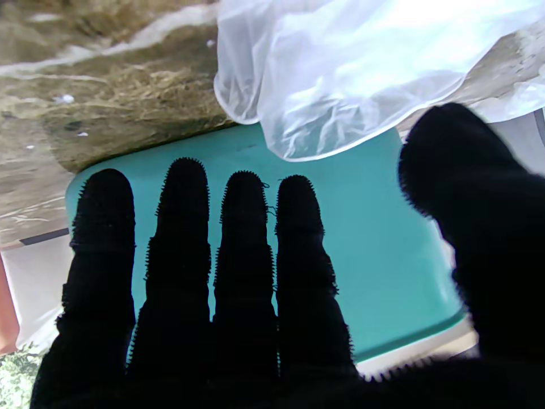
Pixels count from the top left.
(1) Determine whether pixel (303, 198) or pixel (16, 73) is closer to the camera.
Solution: pixel (16, 73)
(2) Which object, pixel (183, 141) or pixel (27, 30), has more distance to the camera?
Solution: pixel (183, 141)
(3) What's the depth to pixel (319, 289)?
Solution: around 10.2 centimetres
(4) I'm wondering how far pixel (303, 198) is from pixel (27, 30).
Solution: around 9.7 centimetres
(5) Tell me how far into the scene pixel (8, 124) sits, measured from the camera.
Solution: around 10.6 centimetres
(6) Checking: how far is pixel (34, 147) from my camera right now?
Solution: around 13.2 centimetres
